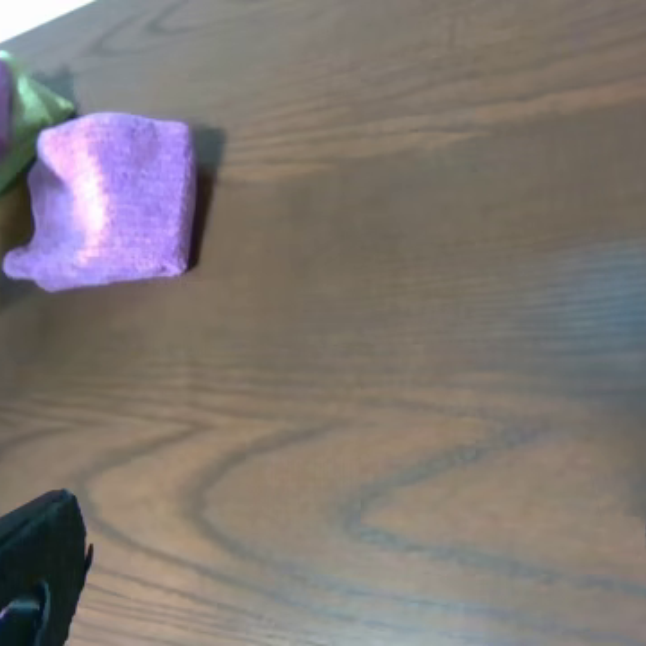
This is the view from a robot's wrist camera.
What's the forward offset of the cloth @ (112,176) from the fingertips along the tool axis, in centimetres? Approx. 33.5 centimetres.
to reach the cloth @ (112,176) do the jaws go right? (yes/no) No.
